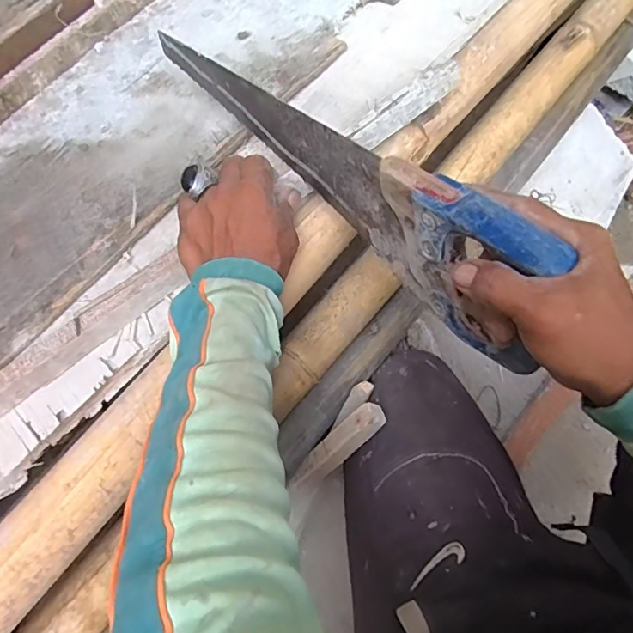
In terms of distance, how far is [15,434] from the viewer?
0.394 metres

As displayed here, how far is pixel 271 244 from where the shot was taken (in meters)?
0.393

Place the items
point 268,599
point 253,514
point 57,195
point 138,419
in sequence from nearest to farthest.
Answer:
point 268,599 < point 253,514 < point 138,419 < point 57,195

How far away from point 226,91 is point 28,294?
26.4 centimetres

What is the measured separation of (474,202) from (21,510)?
1.280ft

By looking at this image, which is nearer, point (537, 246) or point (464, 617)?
point (537, 246)

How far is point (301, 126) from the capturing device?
15.83 inches

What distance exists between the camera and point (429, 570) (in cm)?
43.2

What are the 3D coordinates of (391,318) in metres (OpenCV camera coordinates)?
(0.085, 0.002, 0.564)

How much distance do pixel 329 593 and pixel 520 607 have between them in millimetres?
361

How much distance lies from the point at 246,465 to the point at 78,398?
0.651 feet

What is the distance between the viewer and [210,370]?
0.321 m

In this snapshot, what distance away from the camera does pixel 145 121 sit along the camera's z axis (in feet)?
1.796

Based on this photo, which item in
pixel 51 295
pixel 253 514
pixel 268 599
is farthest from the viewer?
pixel 51 295

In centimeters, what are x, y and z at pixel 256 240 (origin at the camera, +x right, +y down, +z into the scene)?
(-4.8, -6.0, 39.1)

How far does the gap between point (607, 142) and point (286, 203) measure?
71.0 centimetres

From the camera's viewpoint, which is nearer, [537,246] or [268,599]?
[268,599]

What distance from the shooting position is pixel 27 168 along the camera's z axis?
54.1cm

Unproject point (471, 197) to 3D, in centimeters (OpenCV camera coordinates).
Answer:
(9.4, -7.3, 30.1)

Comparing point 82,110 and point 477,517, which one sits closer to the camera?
point 477,517

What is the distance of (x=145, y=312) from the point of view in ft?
1.419

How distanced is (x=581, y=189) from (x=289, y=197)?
623 millimetres

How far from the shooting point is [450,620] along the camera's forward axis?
40.0cm
